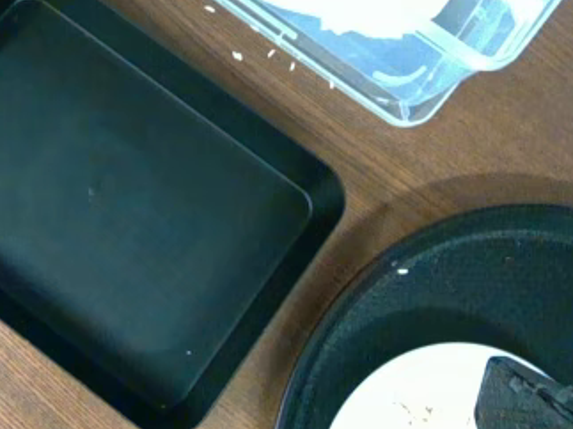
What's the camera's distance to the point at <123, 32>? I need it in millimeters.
365 mm

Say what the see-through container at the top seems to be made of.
Clear plastic

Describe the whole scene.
A dark rectangular tray, a see-through container with something white in it, and a round dark object with a white round item on it sit on a brown wood-grain surface. A few small white bits are scattered near the container. A dark piece, perhaps part of a gripper, reaches in at the lower right.

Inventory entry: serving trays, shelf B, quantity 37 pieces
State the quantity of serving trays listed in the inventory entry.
37 pieces

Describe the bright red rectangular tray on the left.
The rectangular tray on the left is black, not red.

